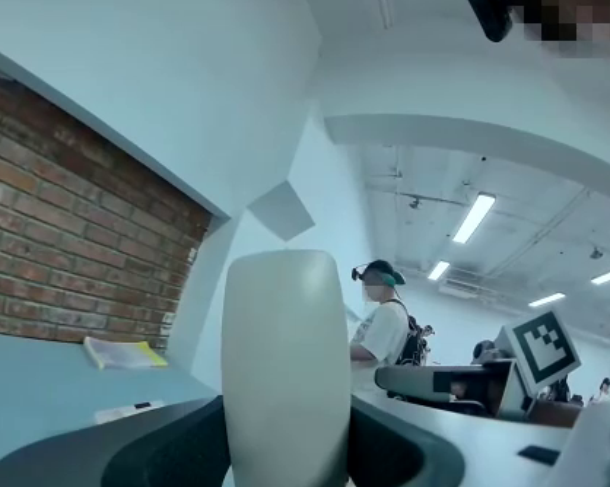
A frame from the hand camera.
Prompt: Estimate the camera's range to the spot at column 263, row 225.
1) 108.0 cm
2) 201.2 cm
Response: 1

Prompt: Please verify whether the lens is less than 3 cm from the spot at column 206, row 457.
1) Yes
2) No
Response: 2

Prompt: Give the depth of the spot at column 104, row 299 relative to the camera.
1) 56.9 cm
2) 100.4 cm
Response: 1

